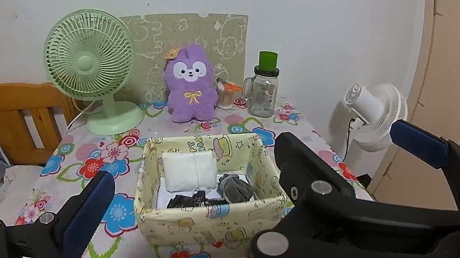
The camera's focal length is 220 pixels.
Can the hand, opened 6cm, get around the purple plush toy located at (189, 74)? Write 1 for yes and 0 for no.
0
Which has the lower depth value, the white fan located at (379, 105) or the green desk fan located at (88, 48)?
The green desk fan, it seems.
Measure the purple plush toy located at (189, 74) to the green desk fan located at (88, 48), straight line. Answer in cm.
~28.4cm
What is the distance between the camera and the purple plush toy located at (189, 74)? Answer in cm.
It's roughly 59.0cm from the lens.
